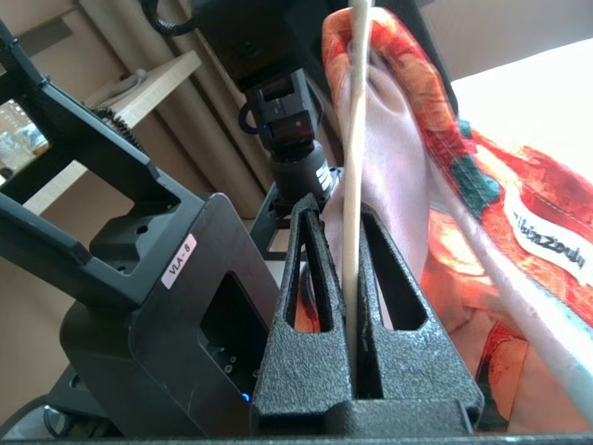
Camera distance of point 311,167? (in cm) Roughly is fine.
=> 62 centimeters
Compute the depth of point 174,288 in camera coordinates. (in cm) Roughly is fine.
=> 27 centimeters
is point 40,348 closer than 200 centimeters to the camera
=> Yes
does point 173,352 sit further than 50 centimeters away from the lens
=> No
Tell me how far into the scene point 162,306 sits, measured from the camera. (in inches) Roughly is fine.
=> 10 inches
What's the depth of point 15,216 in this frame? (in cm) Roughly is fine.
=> 21 centimeters
